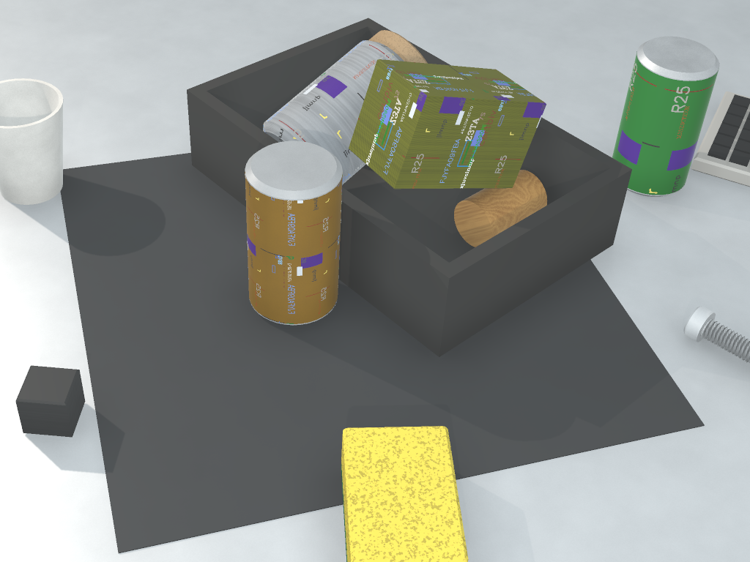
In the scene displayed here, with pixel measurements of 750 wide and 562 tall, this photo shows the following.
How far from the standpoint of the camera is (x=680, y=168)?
930 mm

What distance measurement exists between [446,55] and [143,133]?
1.053 ft

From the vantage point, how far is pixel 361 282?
32.44 inches

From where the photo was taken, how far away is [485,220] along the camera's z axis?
2.803 feet

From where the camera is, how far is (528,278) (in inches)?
32.34

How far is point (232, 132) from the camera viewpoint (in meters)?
0.872

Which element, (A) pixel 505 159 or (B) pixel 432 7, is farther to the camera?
(B) pixel 432 7

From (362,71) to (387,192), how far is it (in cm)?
11.3

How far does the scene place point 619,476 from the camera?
2.351 ft

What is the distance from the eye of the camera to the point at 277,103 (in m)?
0.964

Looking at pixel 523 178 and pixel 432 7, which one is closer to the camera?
pixel 523 178

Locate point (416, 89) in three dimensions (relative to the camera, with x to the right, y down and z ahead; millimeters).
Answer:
(29, -134, 772)

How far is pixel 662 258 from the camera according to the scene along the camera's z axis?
88.7cm

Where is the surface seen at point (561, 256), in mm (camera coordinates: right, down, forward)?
(142, -19, 840)

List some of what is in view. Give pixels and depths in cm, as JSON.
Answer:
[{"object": "cylinder", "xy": [499, 208], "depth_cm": 85.8}, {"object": "box", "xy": [444, 126], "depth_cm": 79.1}]

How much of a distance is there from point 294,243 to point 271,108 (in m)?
0.249

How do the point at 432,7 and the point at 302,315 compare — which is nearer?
the point at 302,315

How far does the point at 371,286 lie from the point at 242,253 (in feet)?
0.377
